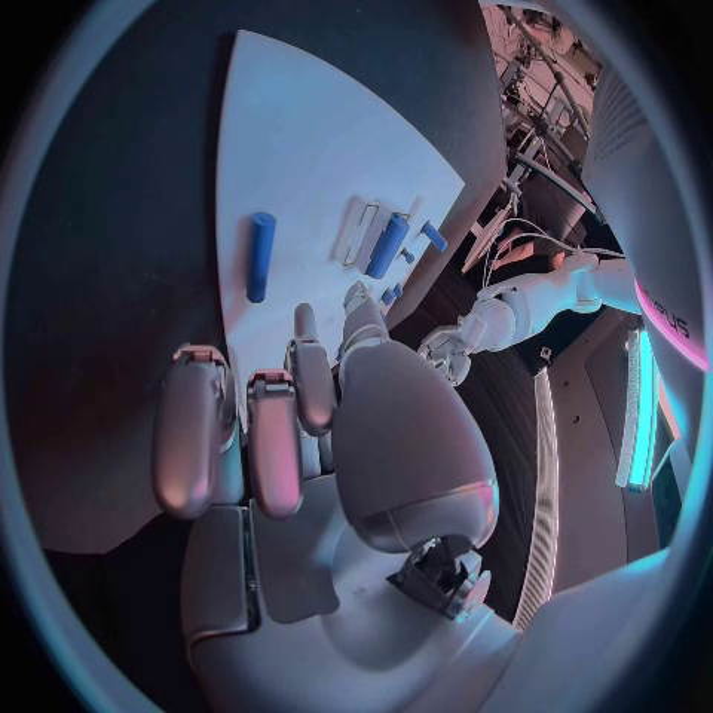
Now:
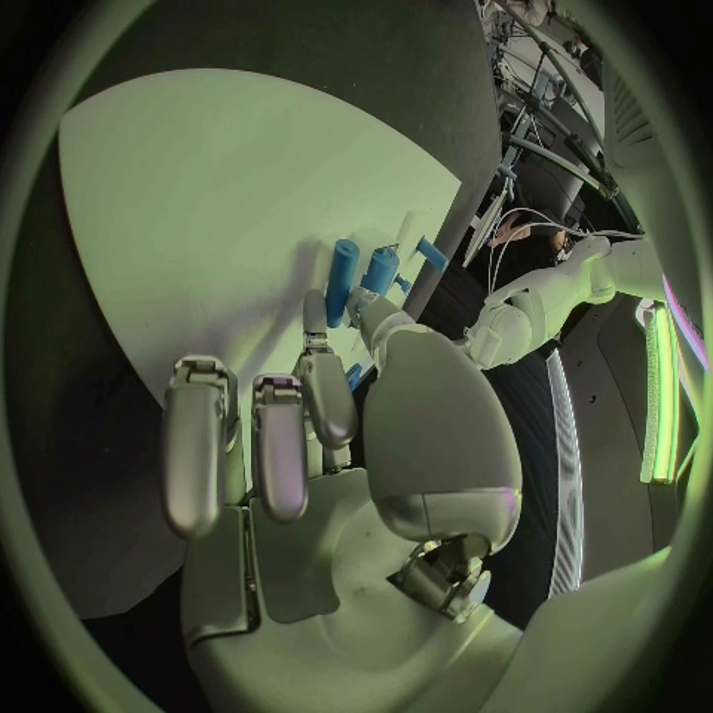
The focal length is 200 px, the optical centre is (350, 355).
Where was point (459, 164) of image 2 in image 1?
[465, 167]
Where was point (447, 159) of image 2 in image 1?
[454, 160]
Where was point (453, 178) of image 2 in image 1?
[458, 179]
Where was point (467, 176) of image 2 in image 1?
[470, 179]
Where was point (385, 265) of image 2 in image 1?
[398, 227]
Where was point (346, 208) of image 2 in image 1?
[375, 176]
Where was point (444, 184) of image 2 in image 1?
[449, 182]
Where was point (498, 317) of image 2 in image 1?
[486, 307]
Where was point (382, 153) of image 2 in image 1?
[405, 143]
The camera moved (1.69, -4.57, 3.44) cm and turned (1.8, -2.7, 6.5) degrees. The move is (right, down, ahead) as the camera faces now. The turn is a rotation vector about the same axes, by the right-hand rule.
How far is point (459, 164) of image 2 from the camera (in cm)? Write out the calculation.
Same point in image 1: (465, 167)
Lens distortion: too large to triangulate
Estimated depth ≈ 20.5 cm
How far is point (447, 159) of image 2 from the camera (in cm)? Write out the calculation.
Same point in image 1: (454, 160)
Lens distortion: too large to triangulate
Estimated depth ≈ 17.4 cm
